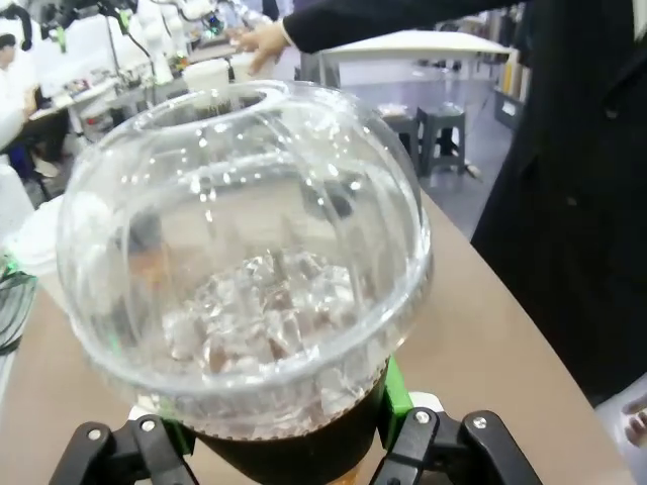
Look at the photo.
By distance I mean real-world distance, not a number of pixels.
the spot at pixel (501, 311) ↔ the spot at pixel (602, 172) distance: 17.9 cm
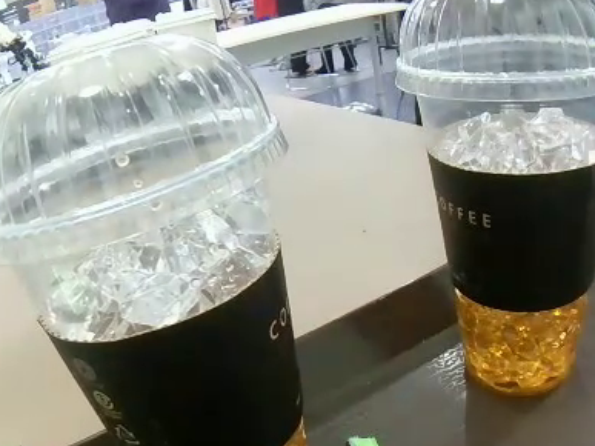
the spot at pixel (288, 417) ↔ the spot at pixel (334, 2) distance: 569.8 cm
